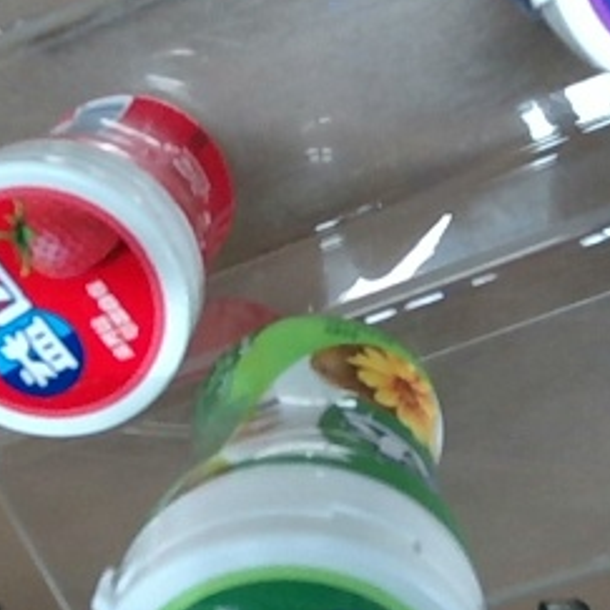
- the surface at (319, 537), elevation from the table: 23.0 centimetres.
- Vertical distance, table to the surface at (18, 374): 17.0 centimetres.
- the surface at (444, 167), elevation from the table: 0.0 centimetres.
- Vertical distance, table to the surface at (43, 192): 17.0 centimetres.
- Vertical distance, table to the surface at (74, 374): 17.0 centimetres.
